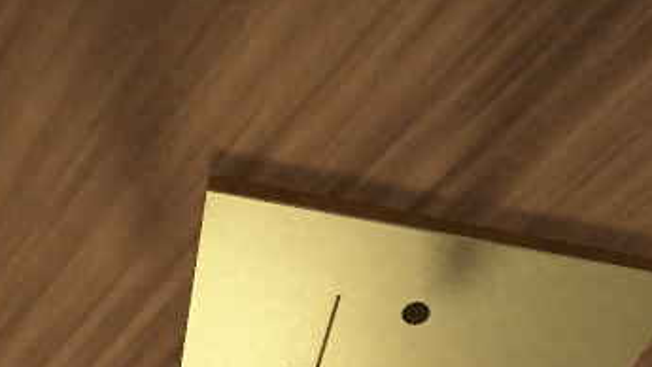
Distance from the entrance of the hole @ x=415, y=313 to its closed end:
0.007 metres
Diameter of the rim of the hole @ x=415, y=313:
0.007 metres
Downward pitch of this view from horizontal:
65 deg
